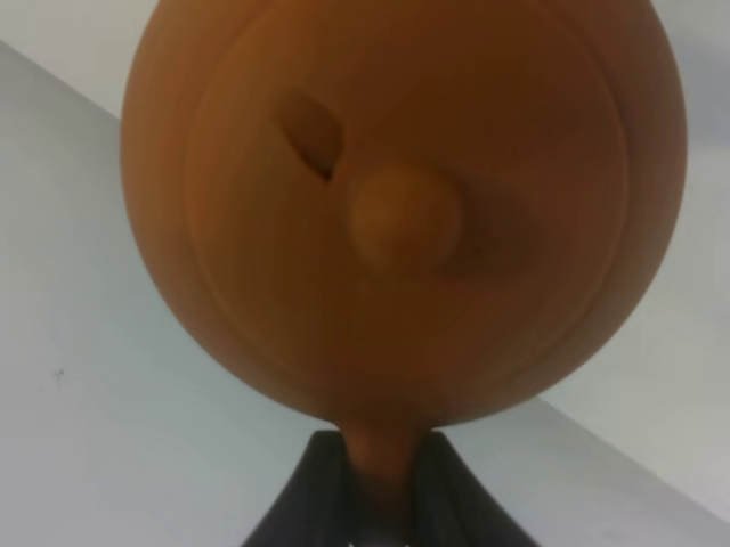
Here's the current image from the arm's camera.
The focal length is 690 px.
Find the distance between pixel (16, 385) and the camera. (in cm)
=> About 30.8 cm.
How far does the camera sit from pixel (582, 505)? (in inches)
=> Approximately 15.6 in.
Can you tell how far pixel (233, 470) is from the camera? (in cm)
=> Looks like 34.5 cm.
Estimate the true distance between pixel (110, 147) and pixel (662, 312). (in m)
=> The distance is about 0.245 m.
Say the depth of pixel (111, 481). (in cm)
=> About 32.9 cm.
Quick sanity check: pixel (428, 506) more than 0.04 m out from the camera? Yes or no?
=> yes
